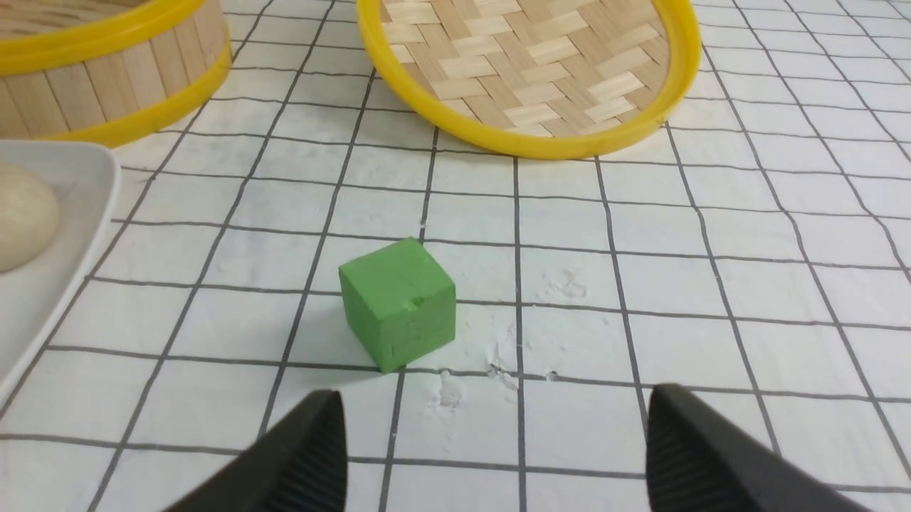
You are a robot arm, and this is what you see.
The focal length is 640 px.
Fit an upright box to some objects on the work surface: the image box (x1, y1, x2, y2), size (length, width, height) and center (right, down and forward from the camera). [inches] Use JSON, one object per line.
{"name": "green cube", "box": [339, 238, 456, 373], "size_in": [1.4, 1.4, 1.4], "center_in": [-0.9, 0.9, 10.3]}

